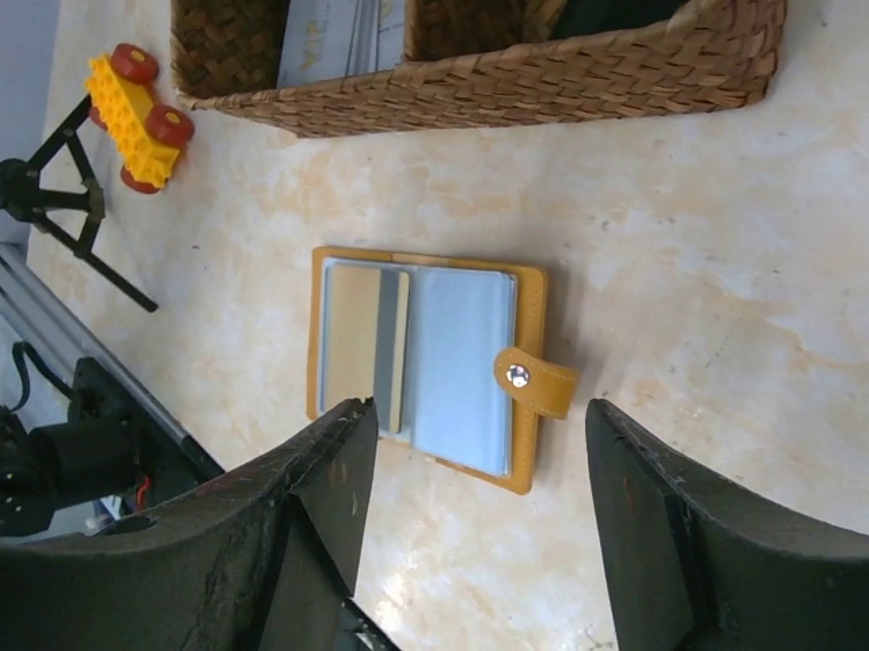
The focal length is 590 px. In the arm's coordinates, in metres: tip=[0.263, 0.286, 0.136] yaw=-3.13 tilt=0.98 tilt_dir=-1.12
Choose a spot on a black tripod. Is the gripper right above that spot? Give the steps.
Black tripod: pixel (14, 193)
Spot straight below the gripper: (632, 374)
Offset right in the picture ≈ -0.428 m
Offset up in the picture ≈ 0.113 m
Picture right, in the arm's axes = (cos(yaw), sin(yaw)) = (cos(-3.13), sin(-3.13)) = (-1.000, -0.012)
Picture up, in the arm's axes = (-sin(yaw), cos(yaw)) = (0.012, -1.000)
Move = offset right · picture right + offset up · picture up = -0.428 · (-1.000, -0.012) + 0.113 · (0.012, -1.000) = (0.429, -0.108) m
New position = tip + move = (0.263, 0.286) + (0.429, -0.108) = (0.692, 0.178) m
Length of the move = √(0.429² + (-0.108)²) = 0.442 m
Lined up (within 0.02 m)? 0.442 ≥ 0.02, so no
